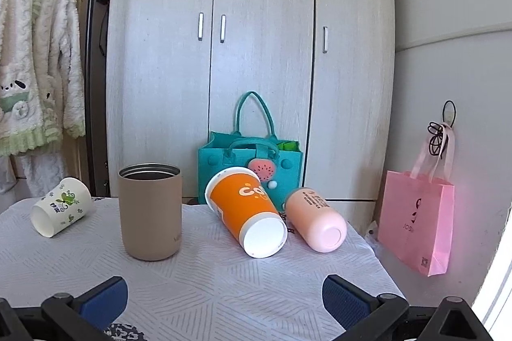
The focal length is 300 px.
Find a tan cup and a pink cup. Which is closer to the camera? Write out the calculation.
Tan cup: at (151, 211), depth ≈ 32.6 cm
Pink cup: at (317, 219), depth ≈ 37.8 cm
Compare the depths: 32.6 < 37.8
Closer: tan cup
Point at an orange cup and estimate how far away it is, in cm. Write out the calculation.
Location: (246, 211)
Opposite edges: (226, 228), (268, 196)
Size in pixels = √((268 − 226)² + (228 − 196)²) = 53 px
Actual size ≈ 6.9 cm
Distance from the camera = focal length × actual size ÷ size in pixels = 300 × 6.9 ÷ 53 = 39.1 cm
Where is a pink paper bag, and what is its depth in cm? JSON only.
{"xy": [417, 224], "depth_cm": 76.4}
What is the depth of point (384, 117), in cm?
101.8
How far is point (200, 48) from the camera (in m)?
0.889
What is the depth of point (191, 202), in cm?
101.3
